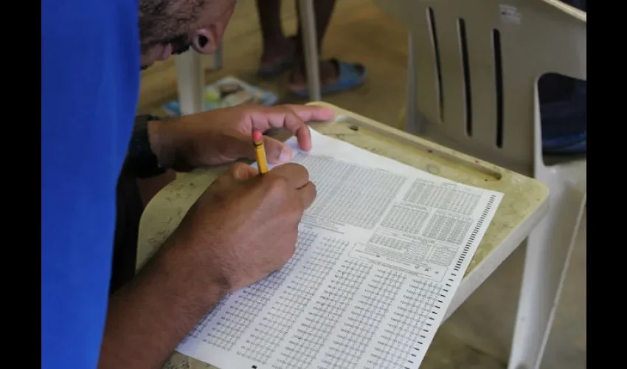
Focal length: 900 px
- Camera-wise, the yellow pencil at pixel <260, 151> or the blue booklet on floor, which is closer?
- The yellow pencil
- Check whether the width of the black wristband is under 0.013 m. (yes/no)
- No
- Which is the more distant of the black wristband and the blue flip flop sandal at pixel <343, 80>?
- The blue flip flop sandal
